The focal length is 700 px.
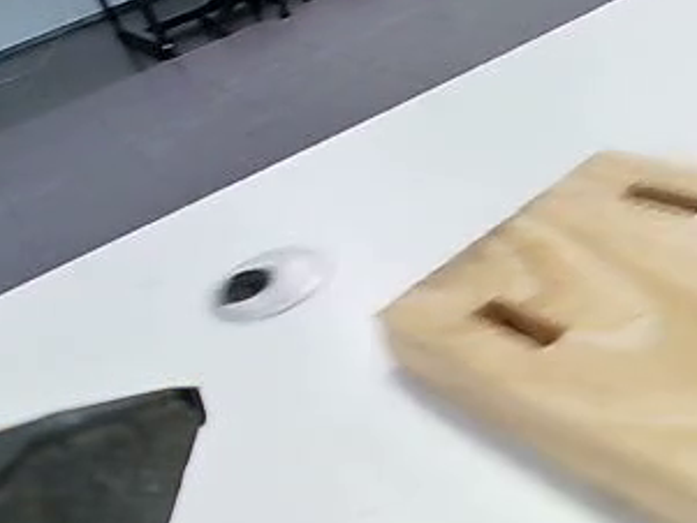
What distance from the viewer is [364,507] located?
0.226m

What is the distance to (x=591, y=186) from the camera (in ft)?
1.031

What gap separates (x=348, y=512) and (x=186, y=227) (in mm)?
261

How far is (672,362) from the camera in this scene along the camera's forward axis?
210 mm

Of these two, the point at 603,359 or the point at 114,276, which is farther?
the point at 114,276

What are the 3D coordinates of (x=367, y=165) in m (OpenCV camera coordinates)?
(0.013, -0.059, 0.452)

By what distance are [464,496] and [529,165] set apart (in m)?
0.233

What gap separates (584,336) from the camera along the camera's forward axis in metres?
0.232

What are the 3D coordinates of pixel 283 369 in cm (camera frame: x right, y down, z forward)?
(-2.8, 4.7, 30.7)

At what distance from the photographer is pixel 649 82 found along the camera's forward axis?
1.441 feet

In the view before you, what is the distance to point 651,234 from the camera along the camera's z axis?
26.9 centimetres

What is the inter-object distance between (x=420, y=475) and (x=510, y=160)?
23.1cm

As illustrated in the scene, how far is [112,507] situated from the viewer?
0.253 feet

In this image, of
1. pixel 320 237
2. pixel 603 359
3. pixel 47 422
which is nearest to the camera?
pixel 47 422

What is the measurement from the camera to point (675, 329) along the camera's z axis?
221 millimetres

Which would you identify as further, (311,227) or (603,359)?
(311,227)

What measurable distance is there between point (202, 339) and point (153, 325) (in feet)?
0.120

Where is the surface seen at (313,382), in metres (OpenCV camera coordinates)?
(-0.014, 0.050, 0.291)

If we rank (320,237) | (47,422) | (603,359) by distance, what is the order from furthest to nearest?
(320,237), (603,359), (47,422)

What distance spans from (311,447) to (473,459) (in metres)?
0.065

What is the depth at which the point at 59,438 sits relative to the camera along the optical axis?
7.2cm

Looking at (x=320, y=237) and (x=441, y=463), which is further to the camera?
(x=320, y=237)

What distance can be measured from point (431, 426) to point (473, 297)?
5.4 centimetres
